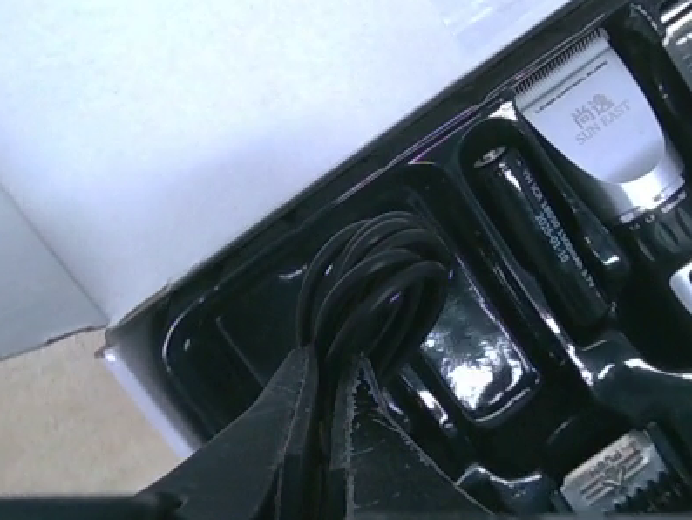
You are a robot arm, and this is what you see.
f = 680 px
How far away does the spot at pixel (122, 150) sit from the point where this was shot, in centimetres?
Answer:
19.1 cm
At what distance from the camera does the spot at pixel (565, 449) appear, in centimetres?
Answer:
23.5 cm
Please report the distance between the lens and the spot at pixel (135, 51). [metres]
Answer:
0.187 m
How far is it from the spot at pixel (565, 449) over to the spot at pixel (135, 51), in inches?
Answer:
7.4 in
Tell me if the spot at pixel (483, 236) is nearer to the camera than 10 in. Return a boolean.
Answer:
true
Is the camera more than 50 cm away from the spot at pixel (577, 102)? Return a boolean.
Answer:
false
